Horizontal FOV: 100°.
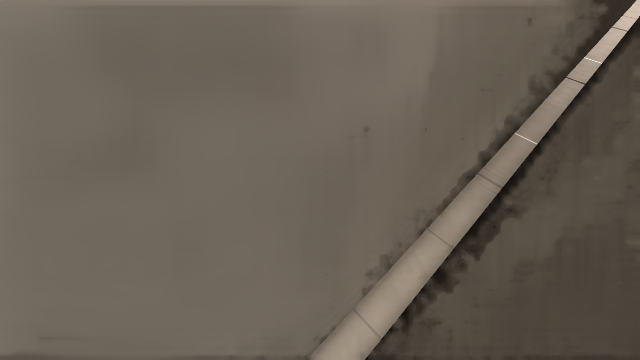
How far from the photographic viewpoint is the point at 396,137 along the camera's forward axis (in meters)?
0.161

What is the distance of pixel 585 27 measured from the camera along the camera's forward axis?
558 millimetres

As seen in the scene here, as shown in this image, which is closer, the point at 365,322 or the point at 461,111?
the point at 461,111

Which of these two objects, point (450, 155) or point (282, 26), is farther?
point (450, 155)

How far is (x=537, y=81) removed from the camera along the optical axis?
520 mm

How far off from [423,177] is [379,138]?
0.166 metres

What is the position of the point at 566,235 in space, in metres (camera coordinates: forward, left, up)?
(0.081, -0.074, -0.017)

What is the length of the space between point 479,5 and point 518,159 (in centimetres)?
98.5

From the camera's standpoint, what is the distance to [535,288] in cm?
7.3

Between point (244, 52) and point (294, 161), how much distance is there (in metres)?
0.046

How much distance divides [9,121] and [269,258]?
0.356 feet

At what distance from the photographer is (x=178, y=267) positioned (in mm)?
90

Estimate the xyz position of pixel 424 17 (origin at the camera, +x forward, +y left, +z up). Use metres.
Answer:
(0.106, -0.041, 0.064)

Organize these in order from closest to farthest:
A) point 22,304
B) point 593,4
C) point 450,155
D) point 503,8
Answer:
point 22,304 → point 503,8 → point 450,155 → point 593,4

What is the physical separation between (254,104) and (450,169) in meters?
0.384

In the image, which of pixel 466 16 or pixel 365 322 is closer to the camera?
pixel 466 16

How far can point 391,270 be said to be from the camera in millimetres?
661

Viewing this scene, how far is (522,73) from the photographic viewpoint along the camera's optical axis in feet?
1.128

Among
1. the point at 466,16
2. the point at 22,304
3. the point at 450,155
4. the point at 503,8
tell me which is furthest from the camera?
the point at 450,155

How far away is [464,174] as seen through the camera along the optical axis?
584 mm

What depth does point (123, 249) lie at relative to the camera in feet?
0.229

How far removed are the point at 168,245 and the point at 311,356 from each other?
575 mm

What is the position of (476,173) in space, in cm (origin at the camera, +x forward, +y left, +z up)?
(82.9, -48.4, 2.0)
